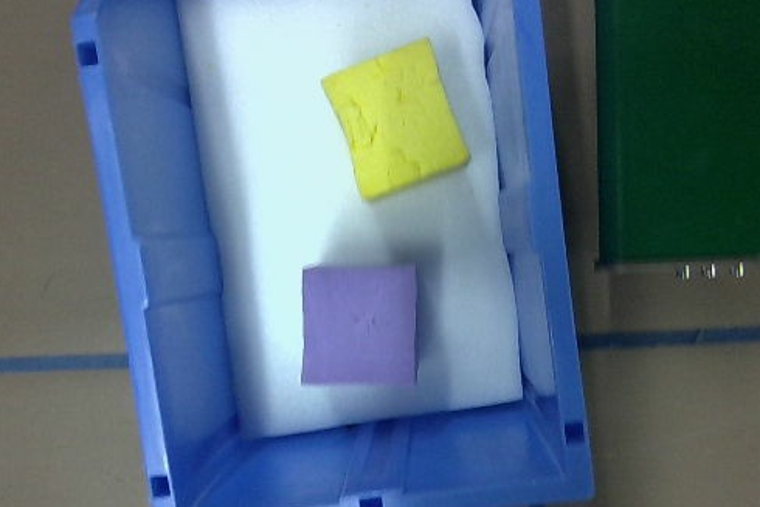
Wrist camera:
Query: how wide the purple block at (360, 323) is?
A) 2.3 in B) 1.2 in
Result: A)
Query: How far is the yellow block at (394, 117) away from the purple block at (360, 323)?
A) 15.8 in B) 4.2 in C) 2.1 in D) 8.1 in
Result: B)
